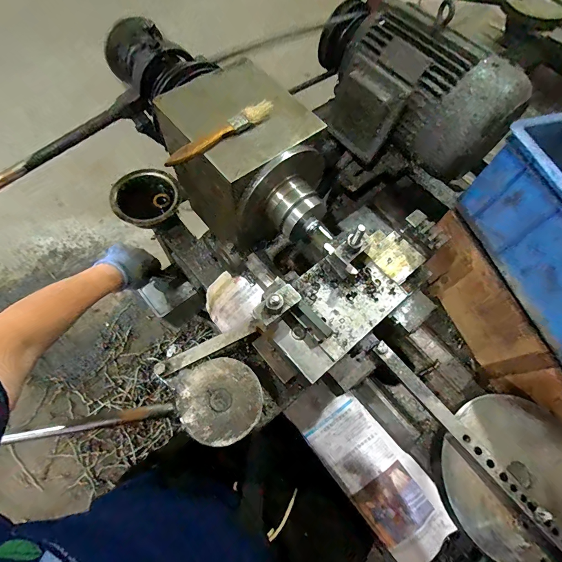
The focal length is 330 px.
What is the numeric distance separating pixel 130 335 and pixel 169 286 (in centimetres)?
73.8

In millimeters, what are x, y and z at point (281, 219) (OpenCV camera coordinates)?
(1, -81, 432)

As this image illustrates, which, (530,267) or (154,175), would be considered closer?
(530,267)

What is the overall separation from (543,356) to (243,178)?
0.48 m

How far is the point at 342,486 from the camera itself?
510 mm

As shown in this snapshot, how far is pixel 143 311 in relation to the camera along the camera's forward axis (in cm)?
132.3

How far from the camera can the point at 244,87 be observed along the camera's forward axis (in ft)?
1.60

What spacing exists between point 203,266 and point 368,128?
0.40 meters

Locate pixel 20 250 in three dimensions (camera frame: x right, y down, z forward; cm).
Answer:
(-112.6, -13.3, 141.5)

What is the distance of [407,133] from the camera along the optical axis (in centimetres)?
57.9

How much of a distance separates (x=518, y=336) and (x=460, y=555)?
0.33 m

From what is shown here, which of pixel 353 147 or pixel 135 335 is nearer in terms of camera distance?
pixel 353 147

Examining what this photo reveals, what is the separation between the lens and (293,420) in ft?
1.75

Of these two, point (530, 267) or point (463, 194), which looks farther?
point (463, 194)

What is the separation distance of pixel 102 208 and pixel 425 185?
4.862ft

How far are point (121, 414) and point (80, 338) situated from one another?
1.135 feet

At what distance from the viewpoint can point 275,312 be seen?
377 mm

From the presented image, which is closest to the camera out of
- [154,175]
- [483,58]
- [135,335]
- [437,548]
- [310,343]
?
[310,343]

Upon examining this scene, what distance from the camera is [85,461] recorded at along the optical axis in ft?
3.64

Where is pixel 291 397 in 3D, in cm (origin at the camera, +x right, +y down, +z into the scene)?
(1.4, 15.1, 42.5)

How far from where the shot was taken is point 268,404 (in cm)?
42.0

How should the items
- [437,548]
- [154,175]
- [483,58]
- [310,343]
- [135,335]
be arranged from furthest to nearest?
[135,335], [154,175], [483,58], [437,548], [310,343]

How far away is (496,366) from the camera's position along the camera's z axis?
0.56 meters
